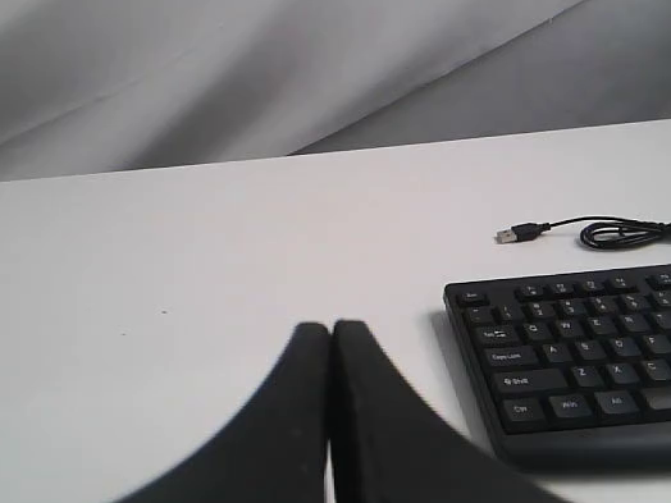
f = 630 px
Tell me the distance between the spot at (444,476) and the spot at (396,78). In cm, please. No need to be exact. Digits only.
82
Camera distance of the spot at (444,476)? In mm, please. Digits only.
68
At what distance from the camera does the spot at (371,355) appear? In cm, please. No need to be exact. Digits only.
11
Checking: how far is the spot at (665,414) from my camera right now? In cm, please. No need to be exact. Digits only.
34
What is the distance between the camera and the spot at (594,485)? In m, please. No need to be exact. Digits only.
0.33
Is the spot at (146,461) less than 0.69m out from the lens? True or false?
True
